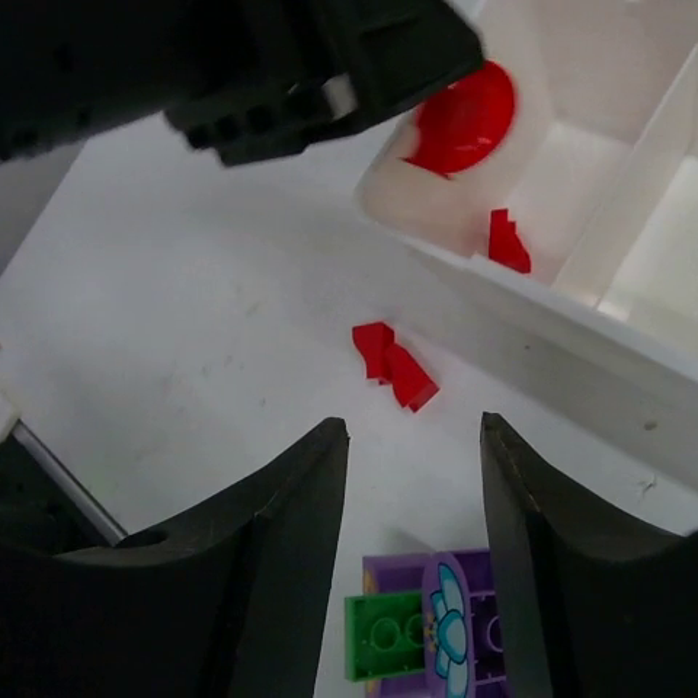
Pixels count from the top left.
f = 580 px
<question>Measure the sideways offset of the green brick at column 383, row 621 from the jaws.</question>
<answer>1.6 cm left</answer>
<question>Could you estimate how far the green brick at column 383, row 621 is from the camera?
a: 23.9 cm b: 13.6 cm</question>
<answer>a: 23.9 cm</answer>
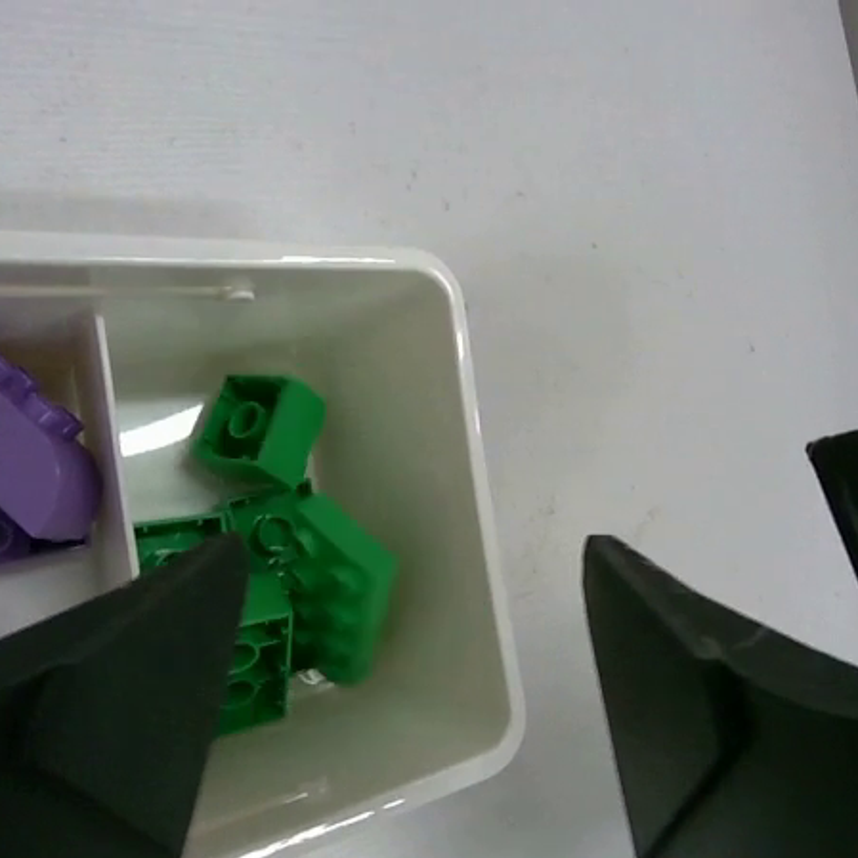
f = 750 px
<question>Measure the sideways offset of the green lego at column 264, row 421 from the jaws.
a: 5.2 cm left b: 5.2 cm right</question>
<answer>a: 5.2 cm left</answer>
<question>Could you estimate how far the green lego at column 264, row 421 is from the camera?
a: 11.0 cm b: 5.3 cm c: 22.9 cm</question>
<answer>c: 22.9 cm</answer>
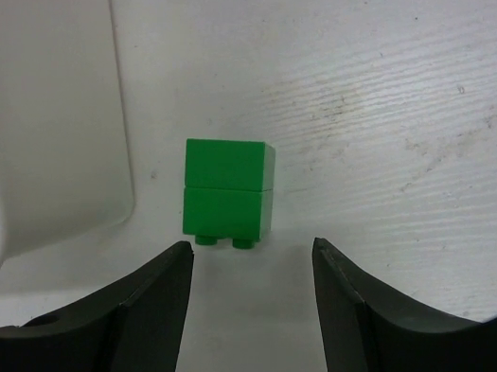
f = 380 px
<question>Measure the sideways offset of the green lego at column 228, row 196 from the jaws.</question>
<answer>0.9 cm left</answer>
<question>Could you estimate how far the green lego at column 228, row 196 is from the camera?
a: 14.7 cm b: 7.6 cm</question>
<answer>a: 14.7 cm</answer>
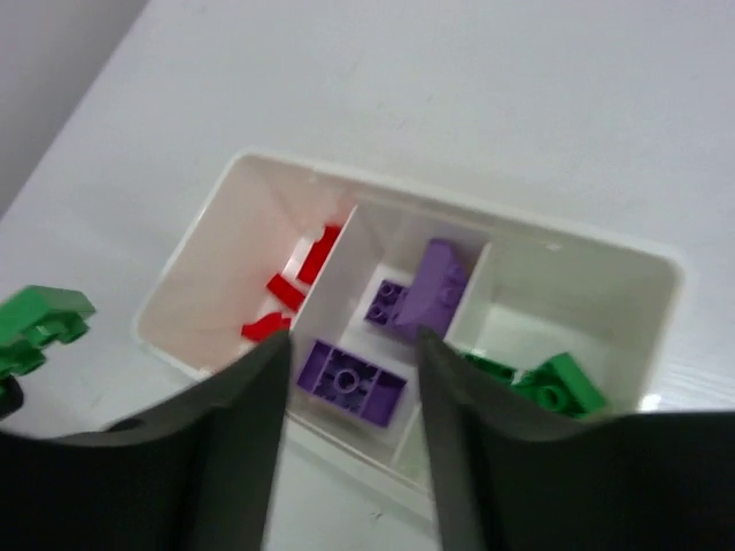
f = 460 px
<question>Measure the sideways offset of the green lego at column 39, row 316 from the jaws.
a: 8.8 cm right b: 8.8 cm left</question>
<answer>b: 8.8 cm left</answer>
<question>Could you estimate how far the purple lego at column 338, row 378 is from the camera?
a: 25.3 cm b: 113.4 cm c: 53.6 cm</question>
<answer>a: 25.3 cm</answer>
